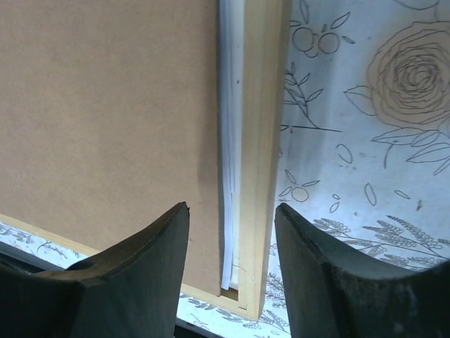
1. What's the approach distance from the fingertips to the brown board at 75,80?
7.0 cm.
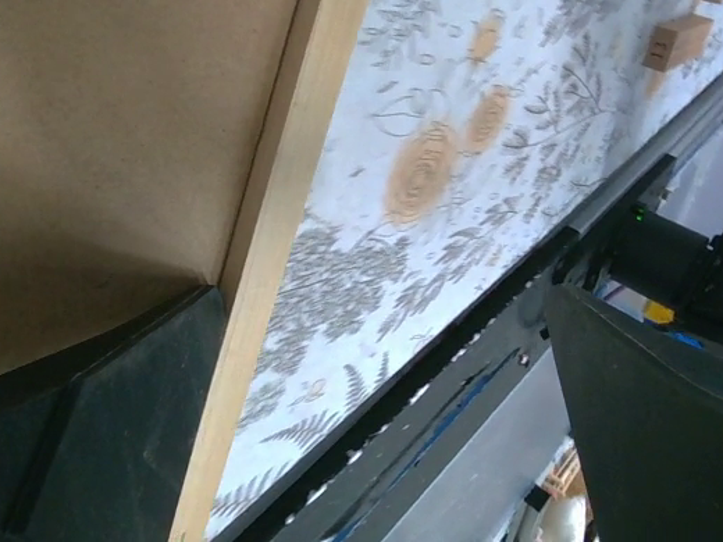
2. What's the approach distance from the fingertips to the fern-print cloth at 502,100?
11.2 cm.
